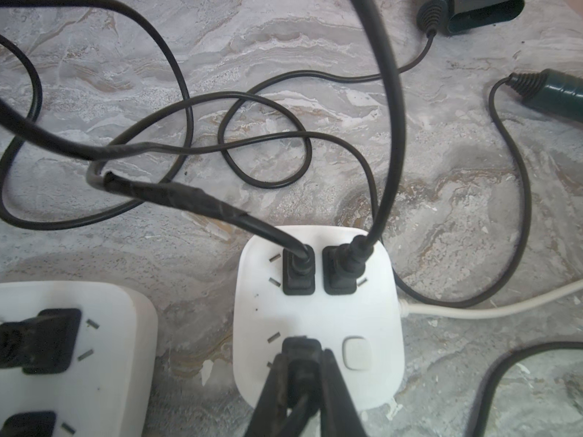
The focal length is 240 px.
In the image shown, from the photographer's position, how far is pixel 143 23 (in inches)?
9.86

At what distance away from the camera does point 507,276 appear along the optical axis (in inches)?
7.21

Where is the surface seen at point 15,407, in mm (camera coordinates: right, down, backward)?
(-124, 80, -115)

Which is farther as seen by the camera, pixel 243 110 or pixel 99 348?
pixel 243 110

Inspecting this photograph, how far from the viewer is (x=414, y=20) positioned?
0.979 feet

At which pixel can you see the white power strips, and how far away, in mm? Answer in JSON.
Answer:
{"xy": [320, 314], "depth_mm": 137}

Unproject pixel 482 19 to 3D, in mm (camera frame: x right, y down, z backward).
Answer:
(212, -206, -264)

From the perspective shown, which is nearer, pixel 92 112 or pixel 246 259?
pixel 246 259

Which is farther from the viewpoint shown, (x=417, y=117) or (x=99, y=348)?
(x=417, y=117)

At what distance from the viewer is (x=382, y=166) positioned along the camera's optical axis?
0.216 meters

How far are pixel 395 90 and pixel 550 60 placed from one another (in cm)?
41.0

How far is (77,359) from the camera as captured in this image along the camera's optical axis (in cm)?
12.3

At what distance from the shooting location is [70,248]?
0.171 m

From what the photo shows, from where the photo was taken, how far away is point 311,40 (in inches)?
10.58

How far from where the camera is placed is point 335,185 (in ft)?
0.671

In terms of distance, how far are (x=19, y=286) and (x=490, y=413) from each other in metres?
0.287

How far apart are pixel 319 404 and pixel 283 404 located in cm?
1.9

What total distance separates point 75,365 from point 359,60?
32.0 cm
